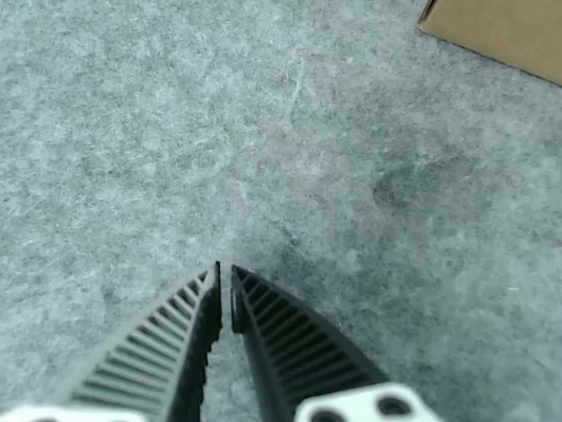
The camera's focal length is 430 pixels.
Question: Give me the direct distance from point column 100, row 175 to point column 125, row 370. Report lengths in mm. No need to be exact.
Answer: 118mm

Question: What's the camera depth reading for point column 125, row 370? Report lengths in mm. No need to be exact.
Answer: 84mm

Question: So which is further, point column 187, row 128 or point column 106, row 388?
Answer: point column 187, row 128

